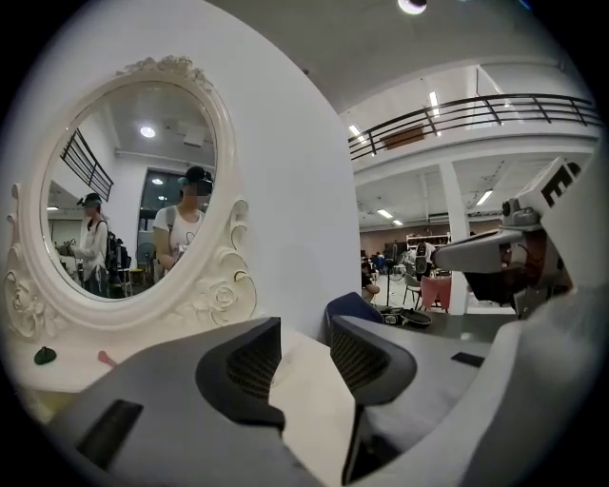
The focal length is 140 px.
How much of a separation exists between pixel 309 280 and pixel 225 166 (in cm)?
45.9

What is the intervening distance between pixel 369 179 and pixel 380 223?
2809 mm

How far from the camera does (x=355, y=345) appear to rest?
0.064m

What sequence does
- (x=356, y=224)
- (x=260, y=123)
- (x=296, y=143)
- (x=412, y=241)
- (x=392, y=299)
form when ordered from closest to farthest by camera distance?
(x=260, y=123) → (x=296, y=143) → (x=356, y=224) → (x=392, y=299) → (x=412, y=241)

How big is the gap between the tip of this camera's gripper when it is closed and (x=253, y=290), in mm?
276

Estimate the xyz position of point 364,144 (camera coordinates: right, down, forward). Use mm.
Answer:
(1401, -2335, 2828)

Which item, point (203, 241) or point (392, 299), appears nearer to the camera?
point (203, 241)

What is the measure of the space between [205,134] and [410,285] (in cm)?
388.4

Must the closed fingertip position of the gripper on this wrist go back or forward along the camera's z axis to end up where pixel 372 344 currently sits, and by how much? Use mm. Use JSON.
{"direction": "back", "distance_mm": 58}

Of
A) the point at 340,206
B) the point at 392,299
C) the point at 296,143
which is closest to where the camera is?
the point at 296,143

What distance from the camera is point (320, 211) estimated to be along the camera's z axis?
616 millimetres

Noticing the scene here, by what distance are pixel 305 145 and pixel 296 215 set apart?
13.88 inches

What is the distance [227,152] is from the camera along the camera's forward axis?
0.303 m

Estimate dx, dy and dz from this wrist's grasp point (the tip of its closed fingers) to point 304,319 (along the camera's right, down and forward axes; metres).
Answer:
(-0.012, 0.231, 0.392)

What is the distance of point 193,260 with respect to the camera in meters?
0.244

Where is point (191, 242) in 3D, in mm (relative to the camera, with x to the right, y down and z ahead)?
(-231, -3, 248)

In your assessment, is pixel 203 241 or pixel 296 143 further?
pixel 296 143

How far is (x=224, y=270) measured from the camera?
29.9 centimetres

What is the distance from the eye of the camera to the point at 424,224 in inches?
186.36

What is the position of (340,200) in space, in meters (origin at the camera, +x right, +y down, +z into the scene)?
(0.191, -0.236, 0.751)

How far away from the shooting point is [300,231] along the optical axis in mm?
523

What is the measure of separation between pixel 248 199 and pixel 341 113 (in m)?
4.804

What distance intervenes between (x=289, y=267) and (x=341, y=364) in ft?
1.338

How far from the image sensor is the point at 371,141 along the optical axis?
8.547 feet

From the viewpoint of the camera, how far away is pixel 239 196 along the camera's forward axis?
12.58 inches

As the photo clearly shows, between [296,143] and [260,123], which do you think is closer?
[260,123]

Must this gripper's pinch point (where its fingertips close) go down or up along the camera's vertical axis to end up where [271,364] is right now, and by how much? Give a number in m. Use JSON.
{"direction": "down", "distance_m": 0.038}
